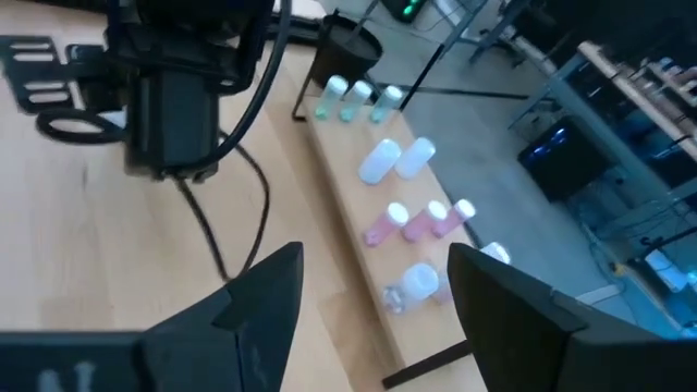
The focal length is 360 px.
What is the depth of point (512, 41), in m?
3.66
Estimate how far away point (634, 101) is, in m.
2.60
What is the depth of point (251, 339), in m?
0.06
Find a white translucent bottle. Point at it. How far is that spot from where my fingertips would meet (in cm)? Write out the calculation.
Where the fingertips would meet: at (384, 254), depth: about 10.9 cm
White translucent bottle: at (359, 94), depth: about 50.6 cm
Ahead = object depth - fingertip depth = 50.6 - 10.9 = 39.7 cm
Right of the fingertips: about 0.4 cm
Down from the fingertips: about -16.2 cm
Distance = sqrt(ahead^2 + right^2 + down^2) = sqrt(39.7^2 + 0.4^2 + (-16.2)^2) = 42.9 cm
